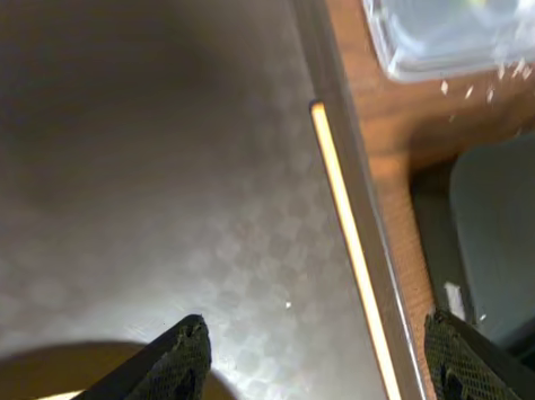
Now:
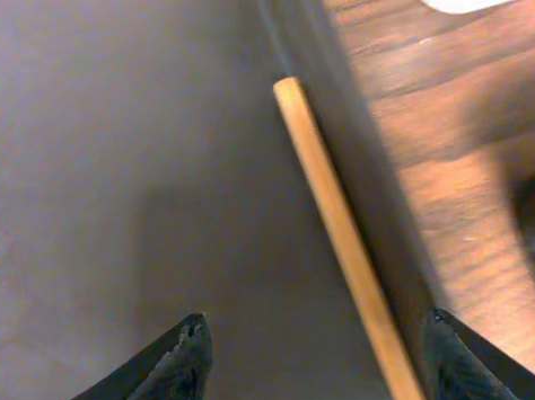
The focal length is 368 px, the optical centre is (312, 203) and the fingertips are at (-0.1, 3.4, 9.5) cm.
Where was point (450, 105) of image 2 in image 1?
[389, 128]
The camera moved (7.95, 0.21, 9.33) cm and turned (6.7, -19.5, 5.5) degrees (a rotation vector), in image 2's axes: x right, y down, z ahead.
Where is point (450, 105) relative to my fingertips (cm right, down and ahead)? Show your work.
Same point in image 1: (389, 128)
Lens distortion: small
Without the rotation = (389, 128) rotated by (-6.7, 19.5, -5.5) degrees = (526, 151)
Shift in x = 526 - 450 = 76 px
Pixels from centre = 526 - 312 = 214 px
Depth = (focal length × move right - pixels from centre × move ahead) / shift = (368 × 7.95 - 214 × 9.33) / 76 = (2925.6 - 1996.62) / 76 = 928.98 / 76 = 12.2 cm
Right of the camera = (x - centre x) × depth / focal length = (450 - 312) × 12.2 / 368 = 4.6 cm
Down from the camera = (y - centre y) × depth / focal length = (105 - 203) × 12.2 / 368 = -3.2 cm
Offset = (right, down, depth) - fingertips = (4.6, -3.2, 12.2) - (-0.1, 3.4, 9.5) = (4.7, -6.6, 2.7) cm
Between the fingers? no
